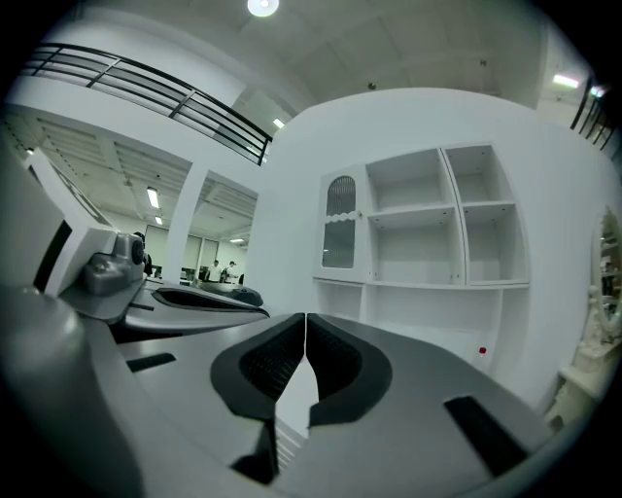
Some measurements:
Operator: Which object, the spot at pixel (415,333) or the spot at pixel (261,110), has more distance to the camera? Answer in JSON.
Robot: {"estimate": "spot at pixel (261,110)"}
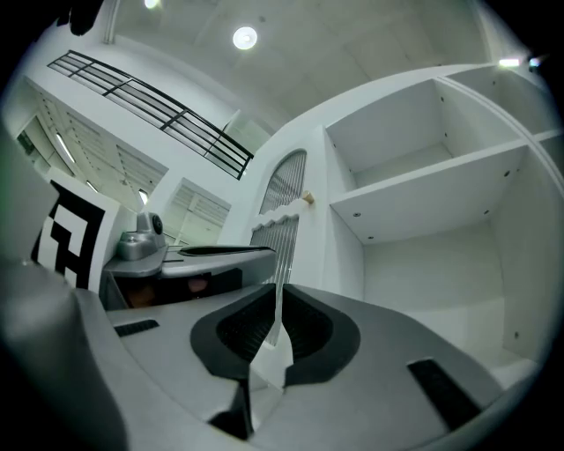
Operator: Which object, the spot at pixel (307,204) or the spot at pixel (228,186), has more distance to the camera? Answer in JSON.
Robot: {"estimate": "spot at pixel (228,186)"}
